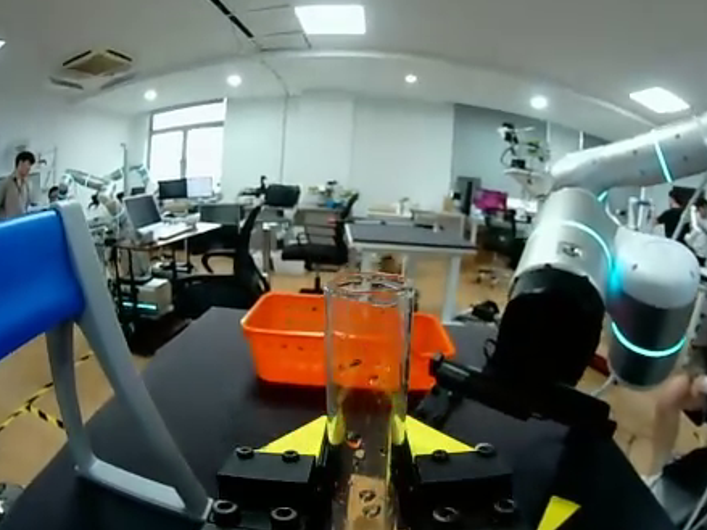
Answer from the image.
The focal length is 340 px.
**Question:** how far is it the point at column 511, row 78 to the point at column 620, row 276
(a) 7.29 meters
(b) 4.08 meters
(c) 13.02 meters
**Answer:** b

**Question:** Based on this photo, what's the distance between the point at column 128, row 171 and the point at column 319, row 84?
(a) 5.37 meters
(b) 1.72 meters
(c) 3.04 meters
(d) 0.98 meters
**Answer:** c

**Question:** Between the point at column 128, row 171 and the point at column 118, row 129, which is at greater depth?
(a) the point at column 118, row 129
(b) the point at column 128, row 171
**Answer:** a

**Question:** What's the z-distance of the point at column 463, row 55 from the camera?
(a) 4.83 meters
(b) 3.18 meters
**Answer:** b

**Question:** How far from the point at column 463, row 55 is the point at column 612, row 400?
(a) 2.18 meters
(b) 3.59 meters
(c) 1.32 meters
(d) 5.93 meters
**Answer:** b

**Question:** Measure how much further back the point at column 511, row 78 is relative to the point at column 620, row 276.
(a) 3.03 meters
(b) 1.69 meters
**Answer:** a

**Question:** What's the distance to the point at column 612, row 400 from the camera position?
(a) 2.32 meters
(b) 3.54 meters
(c) 1.00 meters
(d) 1.52 meters
**Answer:** d

**Question:** Depth to the point at column 319, row 84, please.
(a) 1.27 meters
(b) 2.38 meters
(c) 4.44 meters
**Answer:** c

